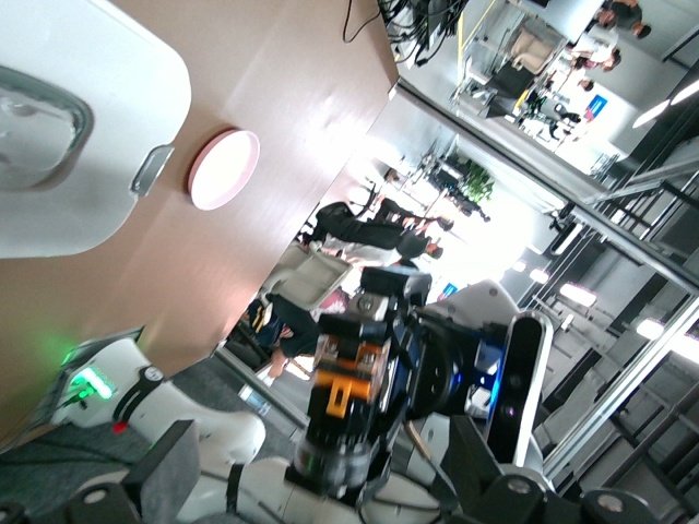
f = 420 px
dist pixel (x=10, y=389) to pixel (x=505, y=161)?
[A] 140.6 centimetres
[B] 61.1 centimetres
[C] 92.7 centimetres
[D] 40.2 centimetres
A
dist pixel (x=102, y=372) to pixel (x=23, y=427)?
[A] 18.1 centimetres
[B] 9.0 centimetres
A
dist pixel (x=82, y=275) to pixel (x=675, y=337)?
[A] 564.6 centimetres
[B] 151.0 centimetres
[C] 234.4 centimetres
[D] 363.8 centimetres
B
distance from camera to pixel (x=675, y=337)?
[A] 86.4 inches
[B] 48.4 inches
B
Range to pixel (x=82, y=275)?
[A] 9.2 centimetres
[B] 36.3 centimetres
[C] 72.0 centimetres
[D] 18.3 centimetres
C
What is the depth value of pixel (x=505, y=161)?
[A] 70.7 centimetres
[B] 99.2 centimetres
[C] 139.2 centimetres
C
